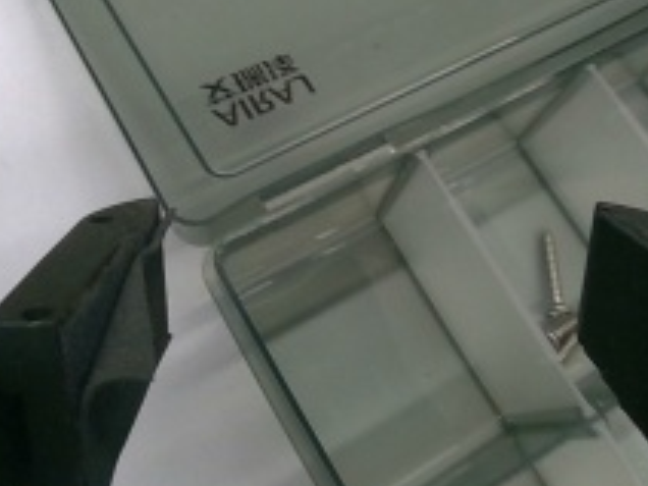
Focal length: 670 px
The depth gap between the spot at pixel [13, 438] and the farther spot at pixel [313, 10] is 126 mm.
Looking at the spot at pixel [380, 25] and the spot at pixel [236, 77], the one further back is the spot at pixel [380, 25].
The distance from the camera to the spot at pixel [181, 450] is 157 mm.
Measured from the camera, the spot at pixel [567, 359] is 175 mm away.
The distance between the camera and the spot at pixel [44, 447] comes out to 70 mm.
